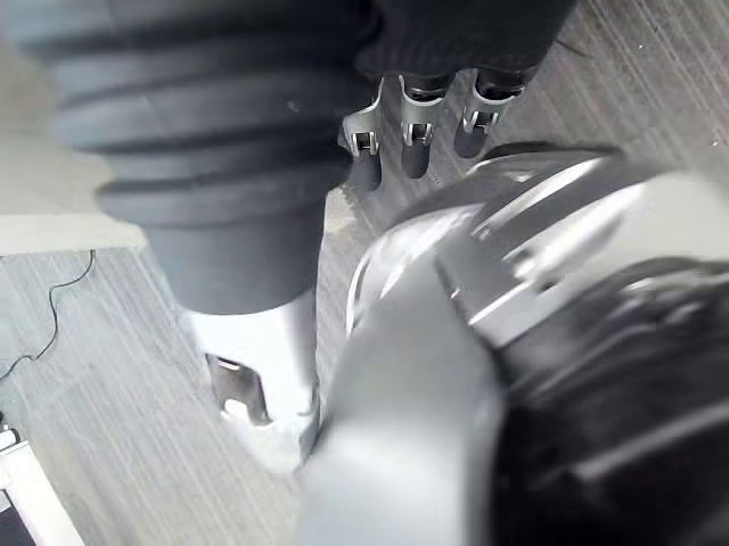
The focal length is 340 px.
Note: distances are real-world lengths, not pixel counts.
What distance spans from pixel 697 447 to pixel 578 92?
0.60 meters

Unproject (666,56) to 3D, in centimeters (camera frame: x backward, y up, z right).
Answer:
(-47.4, 32.5, 43.9)

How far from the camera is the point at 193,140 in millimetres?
46

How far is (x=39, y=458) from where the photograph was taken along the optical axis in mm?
1083

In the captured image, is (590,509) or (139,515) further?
(139,515)

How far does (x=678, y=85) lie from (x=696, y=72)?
29mm

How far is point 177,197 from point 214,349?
31 millimetres

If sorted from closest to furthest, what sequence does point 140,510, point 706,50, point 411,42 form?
point 411,42 < point 706,50 < point 140,510

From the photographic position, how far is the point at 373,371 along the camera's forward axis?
10.9cm

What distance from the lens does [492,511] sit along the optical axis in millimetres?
81

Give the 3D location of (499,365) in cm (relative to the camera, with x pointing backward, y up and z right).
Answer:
(-9.4, -2.2, 3.9)

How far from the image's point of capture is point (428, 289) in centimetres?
10.9

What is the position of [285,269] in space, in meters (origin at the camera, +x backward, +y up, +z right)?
(-0.061, 0.003, -0.012)

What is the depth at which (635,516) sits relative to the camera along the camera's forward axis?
77 mm

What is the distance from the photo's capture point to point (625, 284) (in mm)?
90

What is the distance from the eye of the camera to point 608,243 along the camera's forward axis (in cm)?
9.9

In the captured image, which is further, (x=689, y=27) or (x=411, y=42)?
(x=689, y=27)

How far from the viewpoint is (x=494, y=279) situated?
0.342 ft

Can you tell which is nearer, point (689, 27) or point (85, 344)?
point (689, 27)

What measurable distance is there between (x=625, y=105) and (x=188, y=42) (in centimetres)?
65.5

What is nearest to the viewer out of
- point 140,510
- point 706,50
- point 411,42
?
point 411,42

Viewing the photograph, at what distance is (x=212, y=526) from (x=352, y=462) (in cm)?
96.2

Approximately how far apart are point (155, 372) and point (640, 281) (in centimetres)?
98.8
